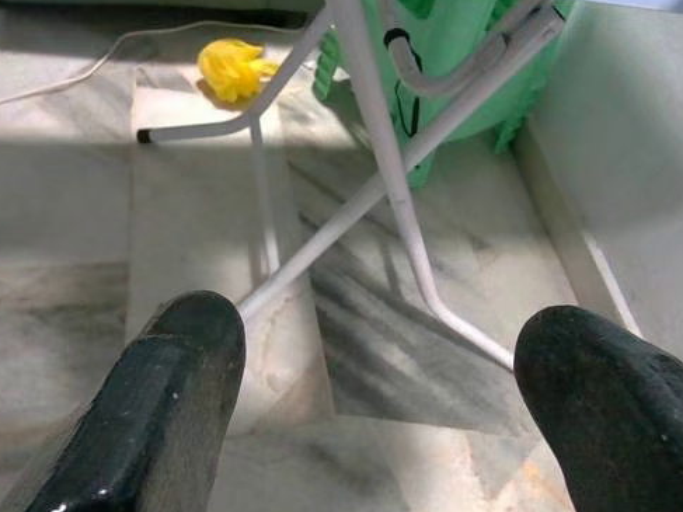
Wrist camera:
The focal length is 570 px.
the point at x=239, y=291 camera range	92 centimetres
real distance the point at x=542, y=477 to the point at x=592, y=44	74 centimetres
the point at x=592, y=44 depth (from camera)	101 centimetres
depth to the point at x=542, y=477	84 centimetres
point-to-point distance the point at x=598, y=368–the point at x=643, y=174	96 centimetres
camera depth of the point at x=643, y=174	91 centimetres
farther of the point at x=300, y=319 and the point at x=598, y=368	the point at x=300, y=319
